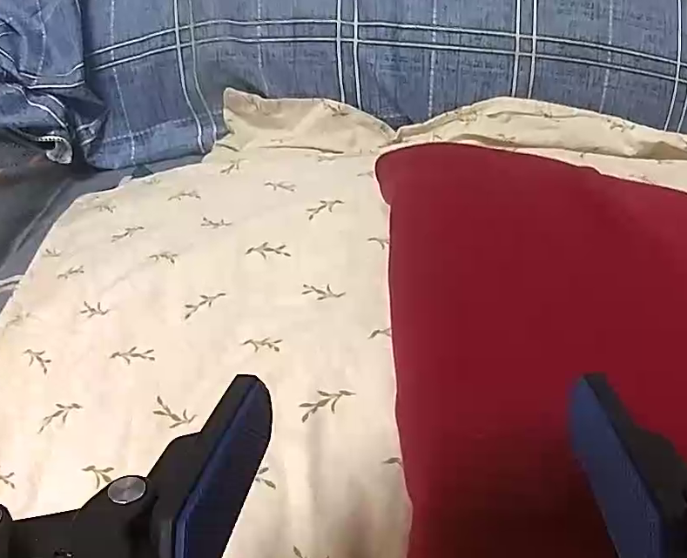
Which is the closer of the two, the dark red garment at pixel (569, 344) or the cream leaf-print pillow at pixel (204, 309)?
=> The dark red garment is nearer.
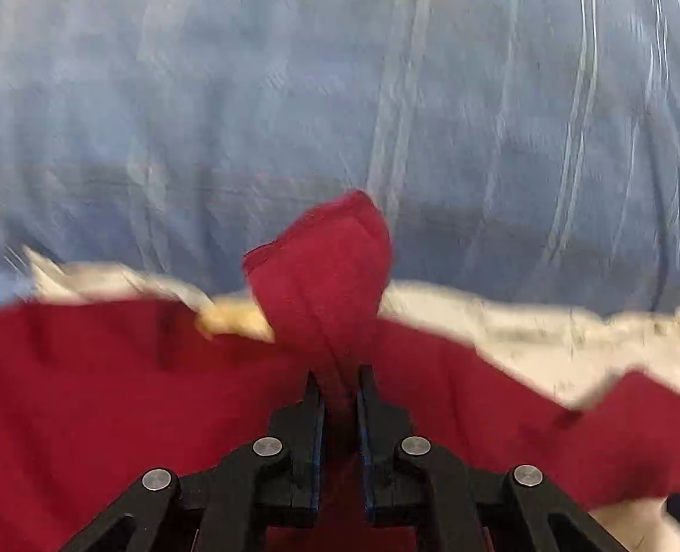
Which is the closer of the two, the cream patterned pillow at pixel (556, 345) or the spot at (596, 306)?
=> The cream patterned pillow at pixel (556, 345) is nearer.
